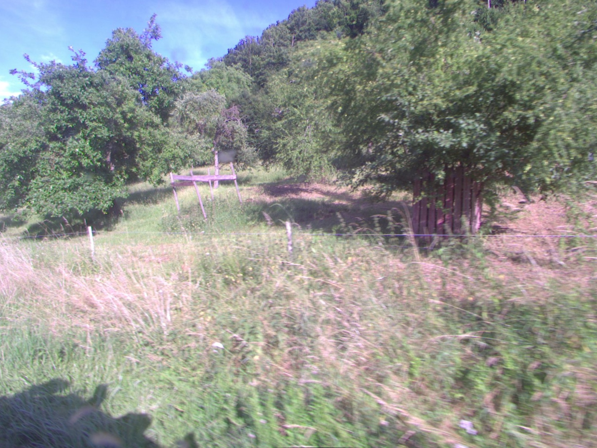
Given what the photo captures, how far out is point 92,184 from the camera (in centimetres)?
1439

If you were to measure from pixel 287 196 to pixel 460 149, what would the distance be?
1083 cm

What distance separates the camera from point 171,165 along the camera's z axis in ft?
56.0

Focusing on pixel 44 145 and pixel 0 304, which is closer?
pixel 0 304

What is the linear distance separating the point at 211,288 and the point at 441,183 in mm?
5521

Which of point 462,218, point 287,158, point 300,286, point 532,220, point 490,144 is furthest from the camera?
point 287,158

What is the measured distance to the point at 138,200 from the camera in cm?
2105

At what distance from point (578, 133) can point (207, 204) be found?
37.5ft

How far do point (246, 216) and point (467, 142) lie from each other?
7.73 meters

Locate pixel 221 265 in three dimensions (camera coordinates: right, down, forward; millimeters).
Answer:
(-1178, 617, 5711)

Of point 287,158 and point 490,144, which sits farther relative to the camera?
point 287,158

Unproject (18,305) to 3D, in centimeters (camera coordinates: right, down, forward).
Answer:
(-447, 126, 607)

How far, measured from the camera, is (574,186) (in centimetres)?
605

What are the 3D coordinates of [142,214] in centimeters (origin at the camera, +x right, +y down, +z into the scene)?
(-693, -38, 1666)

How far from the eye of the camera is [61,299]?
226 inches

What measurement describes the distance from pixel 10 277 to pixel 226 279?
13.5 ft

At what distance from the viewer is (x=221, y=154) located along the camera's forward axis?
32115 millimetres

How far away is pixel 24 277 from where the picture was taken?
6.91 metres

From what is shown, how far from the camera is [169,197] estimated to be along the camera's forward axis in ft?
64.3

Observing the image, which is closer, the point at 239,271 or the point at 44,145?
the point at 239,271

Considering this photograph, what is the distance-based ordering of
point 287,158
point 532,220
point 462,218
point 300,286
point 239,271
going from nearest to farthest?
point 300,286, point 239,271, point 462,218, point 532,220, point 287,158

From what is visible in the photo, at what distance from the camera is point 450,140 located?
6.19m

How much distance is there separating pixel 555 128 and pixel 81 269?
8.41 meters
